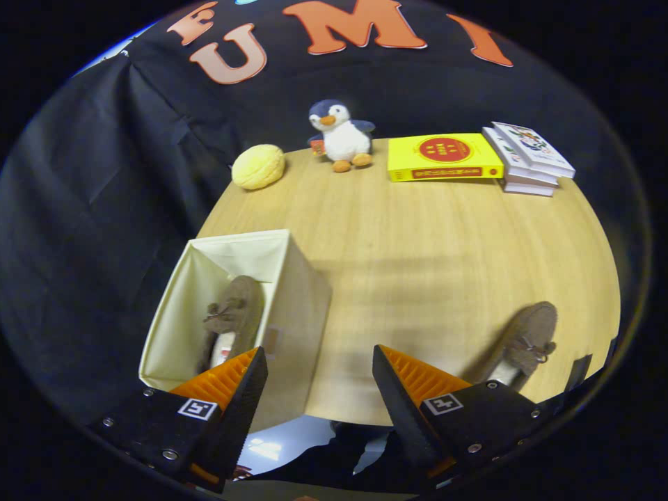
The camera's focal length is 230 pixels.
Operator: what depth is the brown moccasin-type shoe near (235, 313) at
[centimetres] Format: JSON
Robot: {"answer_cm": 30.7}
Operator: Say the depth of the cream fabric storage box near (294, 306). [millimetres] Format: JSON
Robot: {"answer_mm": 244}
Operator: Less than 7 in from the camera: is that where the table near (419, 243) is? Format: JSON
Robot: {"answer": false}
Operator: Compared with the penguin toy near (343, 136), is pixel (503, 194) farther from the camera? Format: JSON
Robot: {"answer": false}
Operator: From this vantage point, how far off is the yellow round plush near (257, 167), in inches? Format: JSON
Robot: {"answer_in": 22.0}
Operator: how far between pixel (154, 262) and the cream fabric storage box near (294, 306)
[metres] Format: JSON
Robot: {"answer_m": 0.854}
